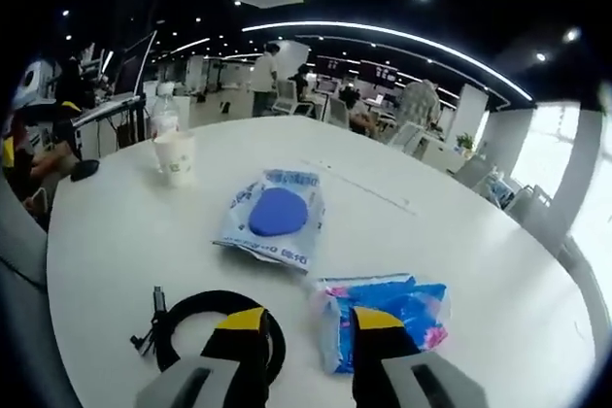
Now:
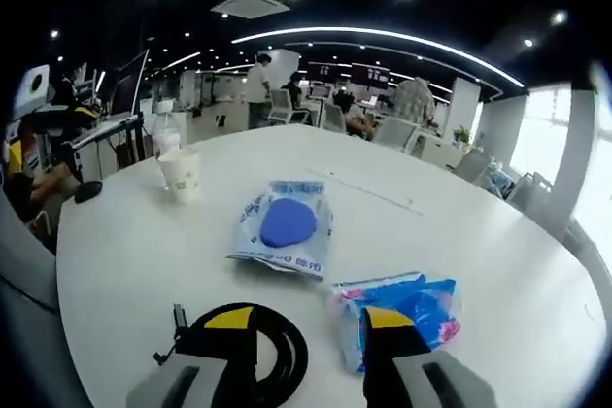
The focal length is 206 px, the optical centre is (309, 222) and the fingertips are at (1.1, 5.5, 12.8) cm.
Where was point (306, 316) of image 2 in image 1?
[289, 310]
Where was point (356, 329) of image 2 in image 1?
[336, 329]
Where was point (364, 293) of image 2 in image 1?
[349, 291]
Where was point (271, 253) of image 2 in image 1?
[257, 242]
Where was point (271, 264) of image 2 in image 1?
[256, 253]
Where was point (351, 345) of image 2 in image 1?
[330, 345]
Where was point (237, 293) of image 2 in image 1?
[221, 281]
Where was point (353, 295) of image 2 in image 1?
[337, 292]
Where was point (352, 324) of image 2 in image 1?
[332, 323]
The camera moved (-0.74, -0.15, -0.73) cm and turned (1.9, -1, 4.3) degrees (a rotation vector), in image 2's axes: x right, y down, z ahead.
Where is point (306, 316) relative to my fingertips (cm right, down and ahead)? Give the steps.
Match in image 1: (289, 310)
Lens distortion: small
With the camera's turn undone = (289, 310) rotated by (-1.9, 1, -4.3) degrees = (299, 319)
Parallax in x = 299 - 306 = -7 px, too small to triangulate
Depth by eye ≈ 18.5 cm
Right of the camera ≈ -0.3 cm
Down from the camera ≈ 9.1 cm
From the fingertips = (right, down, depth) - fingertips = (-0.3, 9.1, 18.5) - (1.1, 5.5, 12.8) = (-1.4, 3.6, 5.7) cm
Would the fingertips close on that exact spot? no
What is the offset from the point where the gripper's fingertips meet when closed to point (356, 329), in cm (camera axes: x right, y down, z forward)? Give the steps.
Match in image 1: (336, 329)
Lens distortion: too large to triangulate
Depth by eye ≈ 14.3 cm
Right of the camera ≈ 3.7 cm
Down from the camera ≈ 8.4 cm
From the fingertips = (right, down, depth) - fingertips = (3.7, 8.4, 14.3) - (1.1, 5.5, 12.8) = (2.6, 2.9, 1.5) cm
Would the fingertips close on that exact spot? no
